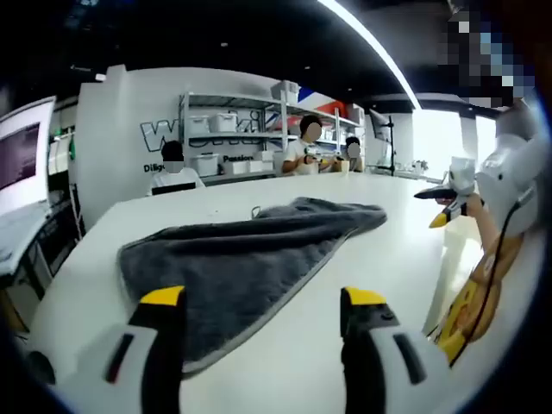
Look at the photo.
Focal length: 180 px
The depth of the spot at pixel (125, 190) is 1.87 m.
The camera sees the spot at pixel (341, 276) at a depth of 0.24 m.
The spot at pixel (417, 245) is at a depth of 0.28 m.
